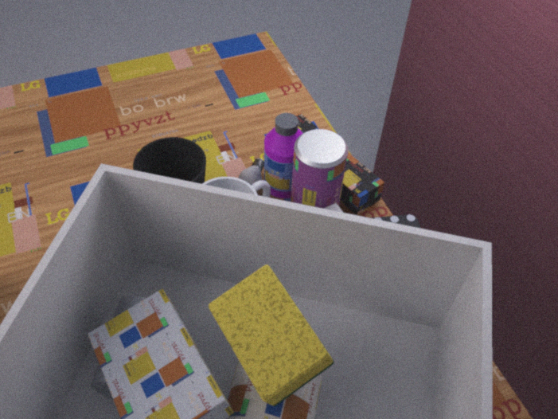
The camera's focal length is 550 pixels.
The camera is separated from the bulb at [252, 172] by 76.3 cm.
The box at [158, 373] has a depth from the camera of 50.4 cm.
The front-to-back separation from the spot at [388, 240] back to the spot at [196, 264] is 12.6 cm.
